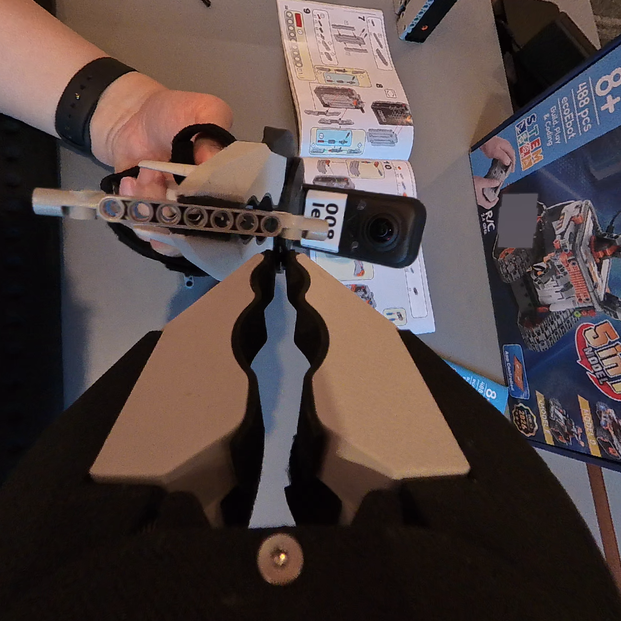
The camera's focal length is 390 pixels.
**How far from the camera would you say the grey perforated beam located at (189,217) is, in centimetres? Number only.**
11.9

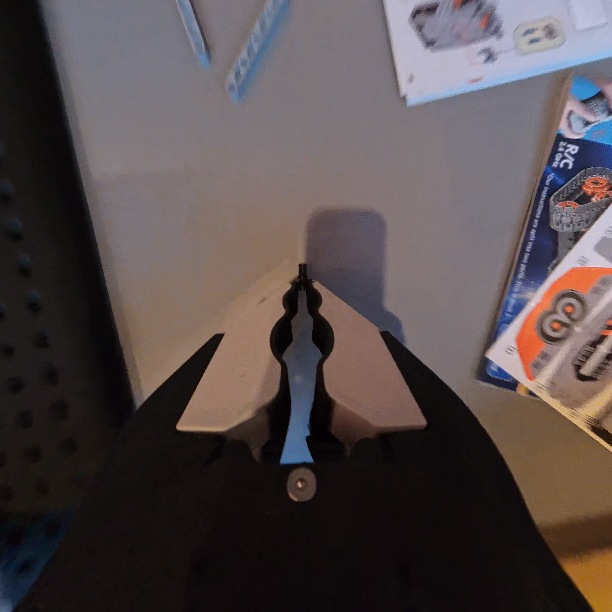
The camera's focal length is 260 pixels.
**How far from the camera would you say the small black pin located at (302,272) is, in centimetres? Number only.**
15.3

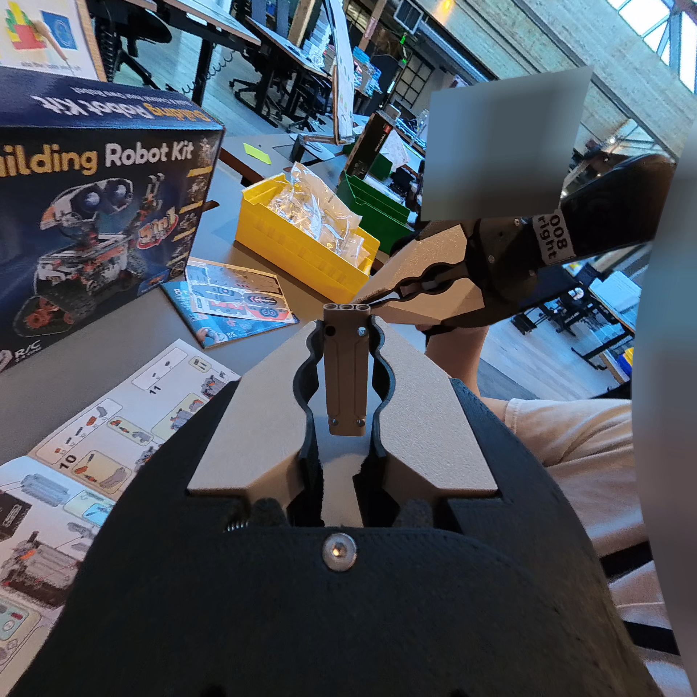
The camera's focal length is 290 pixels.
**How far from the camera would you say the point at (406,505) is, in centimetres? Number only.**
6.0

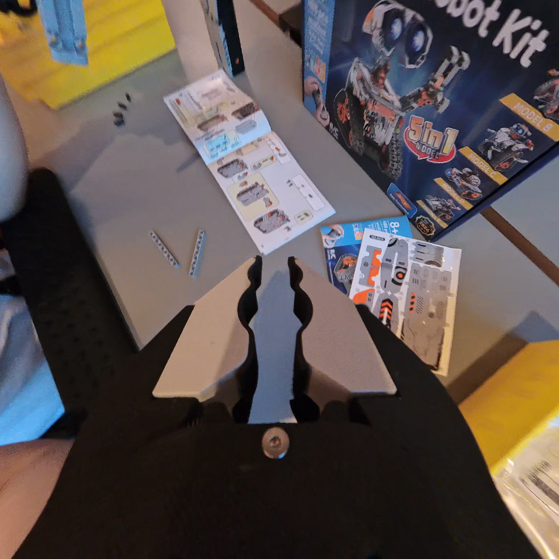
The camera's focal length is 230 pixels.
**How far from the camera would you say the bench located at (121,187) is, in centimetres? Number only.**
38.5

